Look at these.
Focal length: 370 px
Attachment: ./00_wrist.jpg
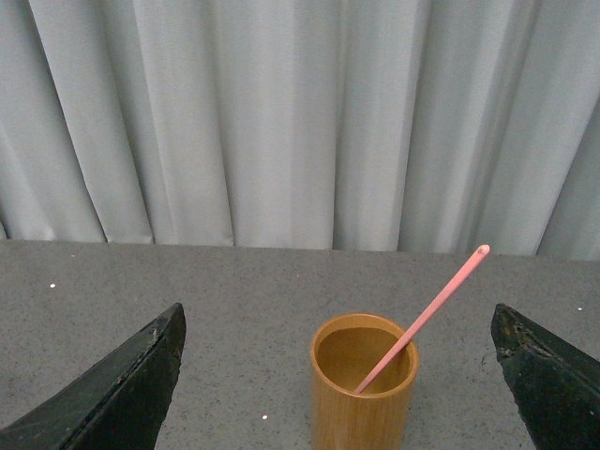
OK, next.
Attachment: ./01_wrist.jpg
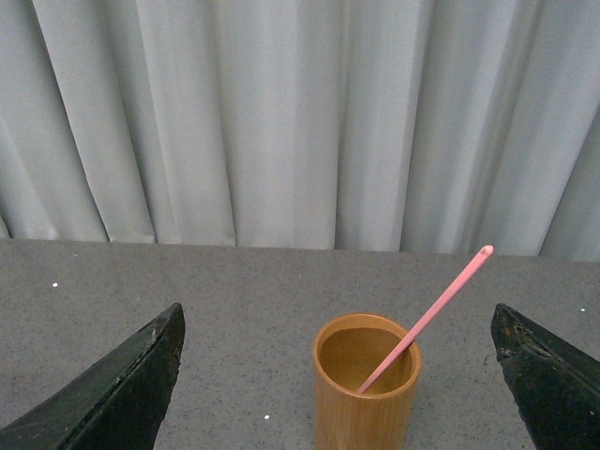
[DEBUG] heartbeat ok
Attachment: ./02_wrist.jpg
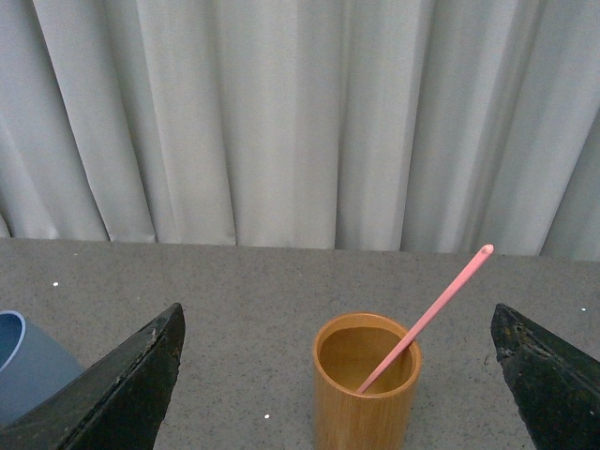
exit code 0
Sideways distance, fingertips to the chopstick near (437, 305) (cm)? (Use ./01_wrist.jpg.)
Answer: 9.2cm to the right
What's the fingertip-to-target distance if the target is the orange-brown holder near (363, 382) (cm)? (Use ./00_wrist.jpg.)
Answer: 23.7cm
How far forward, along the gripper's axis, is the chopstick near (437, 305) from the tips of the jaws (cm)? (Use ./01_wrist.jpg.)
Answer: 13.2cm
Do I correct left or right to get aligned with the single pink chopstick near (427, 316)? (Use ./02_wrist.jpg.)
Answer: right
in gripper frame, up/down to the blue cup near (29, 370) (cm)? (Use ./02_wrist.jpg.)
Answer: 17.4cm down
